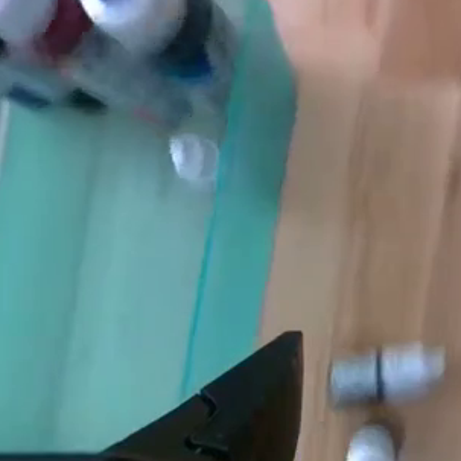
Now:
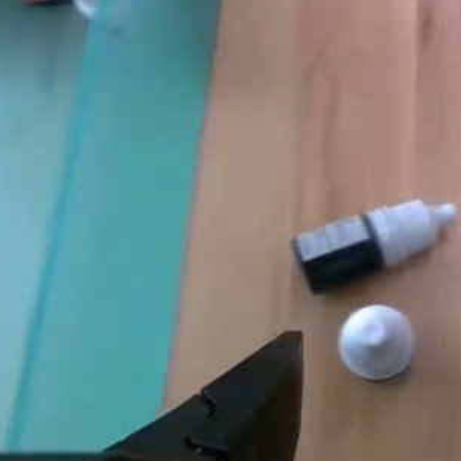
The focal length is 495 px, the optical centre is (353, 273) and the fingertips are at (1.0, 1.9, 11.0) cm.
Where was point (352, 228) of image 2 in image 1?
[368, 373]
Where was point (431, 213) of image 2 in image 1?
[425, 368]
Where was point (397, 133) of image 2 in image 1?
[416, 280]
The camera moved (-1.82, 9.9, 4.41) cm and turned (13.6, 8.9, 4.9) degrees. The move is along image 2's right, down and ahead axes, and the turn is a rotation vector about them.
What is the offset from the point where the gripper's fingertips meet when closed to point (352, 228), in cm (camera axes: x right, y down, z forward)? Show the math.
Same point in image 1: (368, 373)
Lens distortion: small
With the camera's turn undone = (368, 373) rotated by (-13.6, -8.9, -4.9) degrees = (303, 507)
Shift in y = 507 - 228 = 279 px
Pixels from centre = 507 - 273 = 234 px
Depth = (focal length * move down - pixels from centre * move ahead) / shift = (495 * 9.9 - 234 * 4.41) / 279 = (4900.5 - 1031.94) / 279 = 3868.56 / 279 = 13.9 cm
Right of the camera = (x - centre x) * depth / focal length = (352 - 353) * 13.9 / 495 = 0.0 cm
Down from the camera = (y - centre y) * depth / focal length = (228 - 273) * 13.9 / 495 = -1.3 cm
Offset = (right, down, depth) - fingertips = (0.0, -1.3, 13.9) - (1.0, 1.9, 11.0) = (-1.0, -3.2, 2.9) cm
Is that point where the fingertips would close? no
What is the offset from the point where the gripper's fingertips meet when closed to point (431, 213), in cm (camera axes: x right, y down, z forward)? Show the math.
Same point in image 1: (425, 368)
Lens distortion: small
With the camera's turn undone = (425, 368) rotated by (-13.6, -8.9, -4.9) degrees = (363, 492)
Shift in y = 492 - 213 = 279 px
Pixels from centre = 492 - 273 = 219 px
Depth = (focal length * move down - pixels from centre * move ahead) / shift = (495 * 9.9 - 219 * 4.41) / 279 = (4900.5 - 965.79) / 279 = 3934.71 / 279 = 14.1 cm
Right of the camera = (x - centre x) * depth / focal length = (431 - 353) * 14.1 / 495 = 2.2 cm
Down from the camera = (y - centre y) * depth / focal length = (213 - 273) * 14.1 / 495 = -1.7 cm
Offset = (right, down, depth) - fingertips = (2.2, -1.7, 14.1) - (1.0, 1.9, 11.0) = (1.2, -3.6, 3.1) cm
Is that point where the fingertips would close? no
